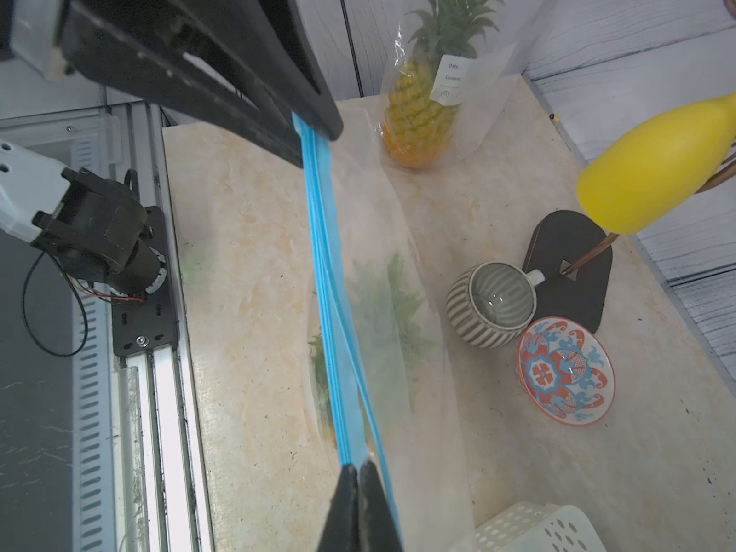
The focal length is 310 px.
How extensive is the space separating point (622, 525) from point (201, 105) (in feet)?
1.76

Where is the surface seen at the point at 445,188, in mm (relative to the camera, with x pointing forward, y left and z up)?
(523, -128, 133)

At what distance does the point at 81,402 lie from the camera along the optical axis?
13.43 inches

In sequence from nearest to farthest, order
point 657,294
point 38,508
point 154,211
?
point 38,508 < point 154,211 < point 657,294

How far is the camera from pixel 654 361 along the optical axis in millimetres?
434

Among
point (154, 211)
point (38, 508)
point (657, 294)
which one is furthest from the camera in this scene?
point (657, 294)

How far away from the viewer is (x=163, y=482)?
324 mm

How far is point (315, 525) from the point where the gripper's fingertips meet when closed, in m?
0.31

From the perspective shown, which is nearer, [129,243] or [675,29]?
[129,243]

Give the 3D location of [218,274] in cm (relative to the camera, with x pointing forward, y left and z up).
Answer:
(42.2, 20.7, 0.1)

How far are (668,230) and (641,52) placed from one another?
25.7cm

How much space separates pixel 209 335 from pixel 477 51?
17.90 inches

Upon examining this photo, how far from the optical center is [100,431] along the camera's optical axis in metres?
0.33

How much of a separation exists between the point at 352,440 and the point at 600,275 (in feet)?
1.65

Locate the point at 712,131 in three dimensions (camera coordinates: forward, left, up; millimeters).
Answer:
(250, -264, 103)

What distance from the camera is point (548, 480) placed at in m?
0.36

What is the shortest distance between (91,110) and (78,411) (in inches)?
17.39

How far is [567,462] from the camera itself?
14.64 inches

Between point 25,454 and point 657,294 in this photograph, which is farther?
point 657,294

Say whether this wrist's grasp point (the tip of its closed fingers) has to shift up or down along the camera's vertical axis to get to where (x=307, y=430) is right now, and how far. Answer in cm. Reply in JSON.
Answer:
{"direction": "down", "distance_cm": 11.7}

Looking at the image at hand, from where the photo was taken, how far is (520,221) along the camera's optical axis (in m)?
0.51

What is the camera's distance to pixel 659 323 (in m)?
0.46

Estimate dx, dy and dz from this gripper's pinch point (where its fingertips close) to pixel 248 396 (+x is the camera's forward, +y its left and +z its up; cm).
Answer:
(27.4, 14.5, -8.2)

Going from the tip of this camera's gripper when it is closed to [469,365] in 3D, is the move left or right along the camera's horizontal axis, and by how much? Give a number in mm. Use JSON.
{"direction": "right", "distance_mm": 137}

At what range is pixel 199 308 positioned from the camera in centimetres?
40.1

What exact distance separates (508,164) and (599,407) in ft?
1.25

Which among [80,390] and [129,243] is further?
[80,390]
